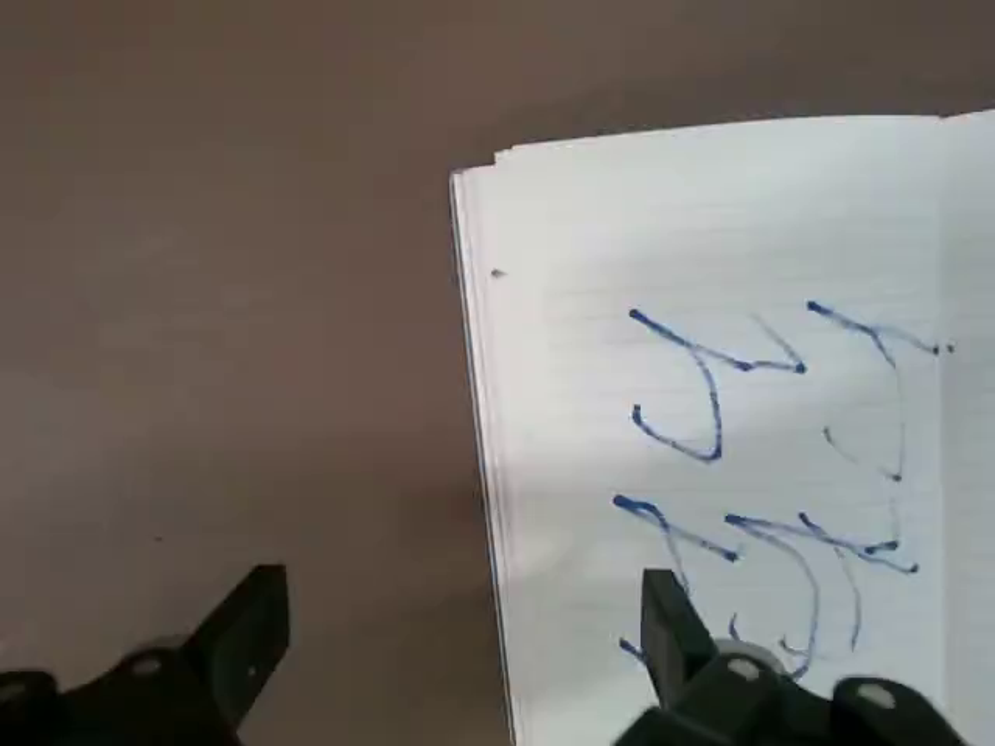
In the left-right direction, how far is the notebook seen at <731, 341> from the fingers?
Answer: 8.0 cm right
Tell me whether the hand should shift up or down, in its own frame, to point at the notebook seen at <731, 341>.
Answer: up
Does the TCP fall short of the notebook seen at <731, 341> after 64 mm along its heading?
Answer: no
